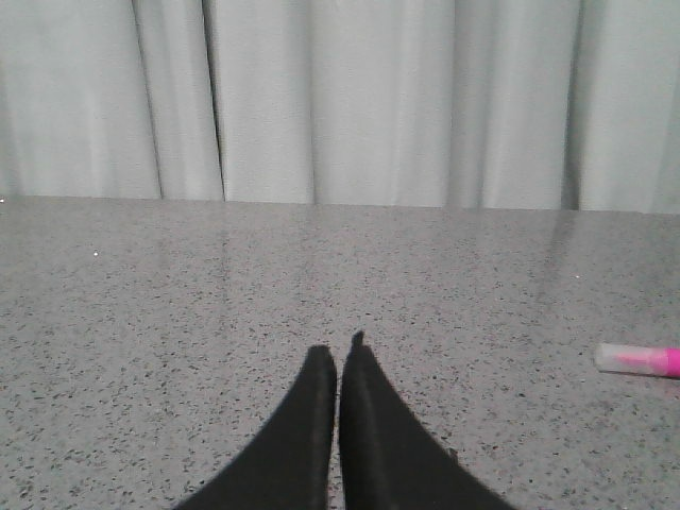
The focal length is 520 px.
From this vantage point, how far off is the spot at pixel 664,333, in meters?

0.350

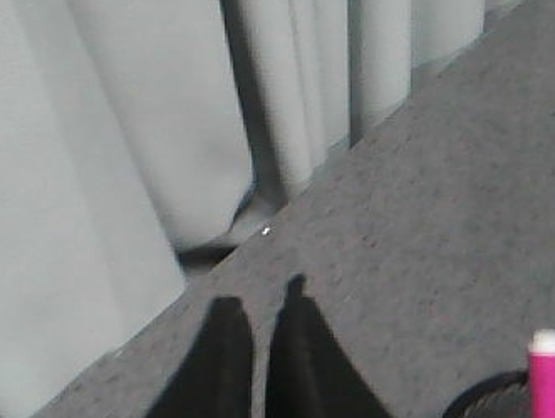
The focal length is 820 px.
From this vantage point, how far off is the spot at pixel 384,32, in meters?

0.586

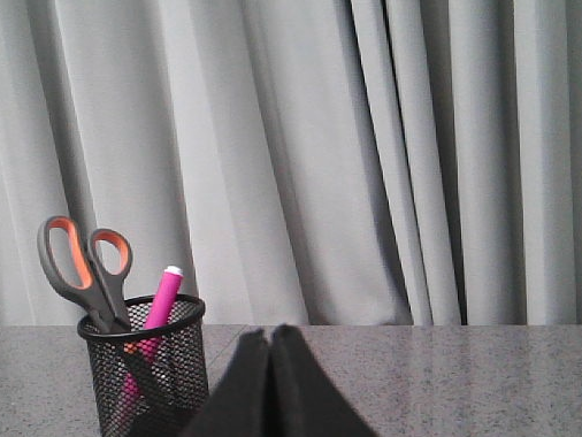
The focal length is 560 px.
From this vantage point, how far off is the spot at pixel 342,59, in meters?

0.593

